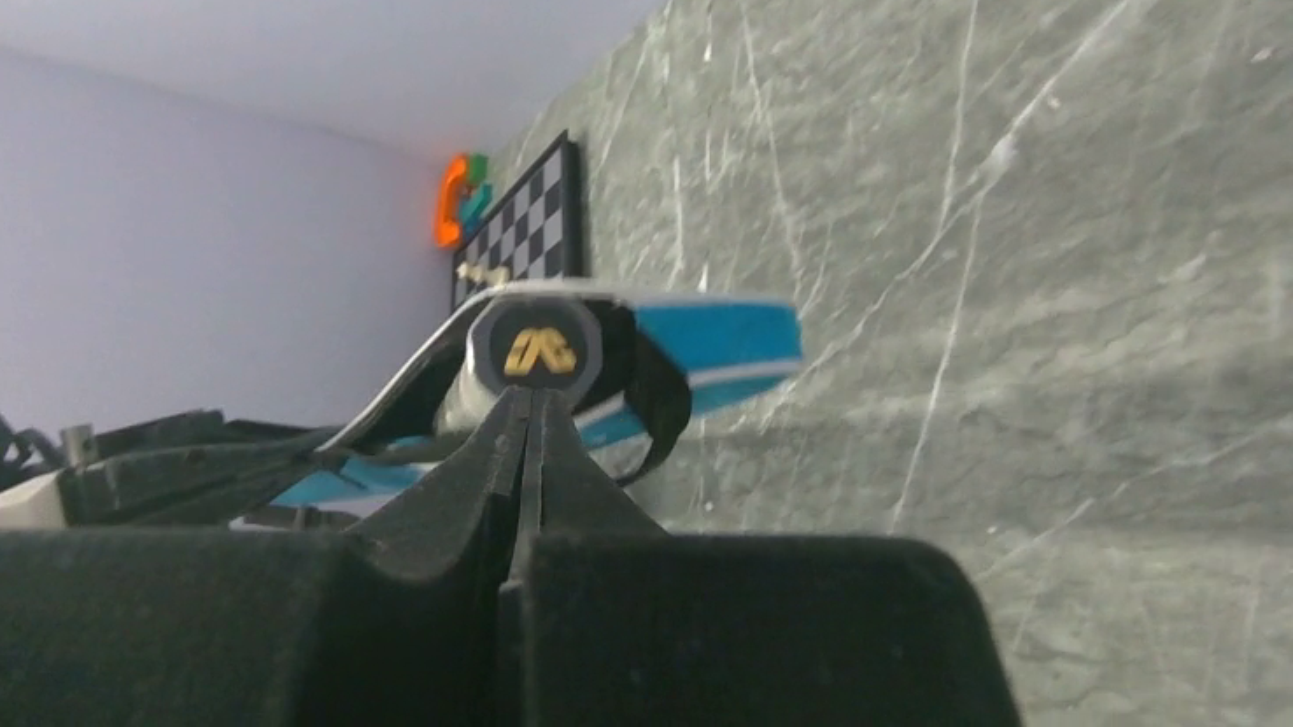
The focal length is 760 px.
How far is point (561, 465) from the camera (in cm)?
9.8
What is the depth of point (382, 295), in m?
1.02
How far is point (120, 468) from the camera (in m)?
0.34
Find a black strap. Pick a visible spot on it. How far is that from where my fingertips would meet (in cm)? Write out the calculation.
Where the fingertips would meet: at (534, 398), depth ~ 14.9 cm
Black strap: at (656, 395), depth ~ 20.5 cm
Ahead = object depth - fingertip depth = 20.5 - 14.9 = 5.6 cm
Right of the fingertips ~ 3.1 cm
Down from the fingertips ~ 0.6 cm
Distance = sqrt(ahead**2 + right**2 + down**2) = sqrt(5.6**2 + 3.1**2 + 0.6**2) = 6.4 cm
